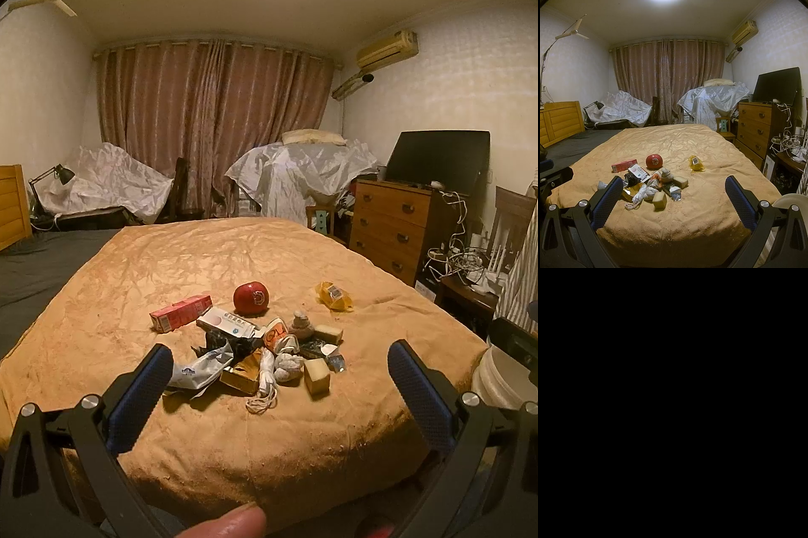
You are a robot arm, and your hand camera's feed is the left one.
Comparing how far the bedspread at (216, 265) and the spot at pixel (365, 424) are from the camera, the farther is the bedspread at (216, 265).
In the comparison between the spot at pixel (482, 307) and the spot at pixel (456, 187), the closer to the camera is the spot at pixel (482, 307).
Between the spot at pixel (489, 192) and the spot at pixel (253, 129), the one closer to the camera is the spot at pixel (489, 192).
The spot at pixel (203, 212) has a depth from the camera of 257.2 cm.
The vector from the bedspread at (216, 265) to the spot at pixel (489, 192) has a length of 159.3 cm.
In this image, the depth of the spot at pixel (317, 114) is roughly 260.7 cm.
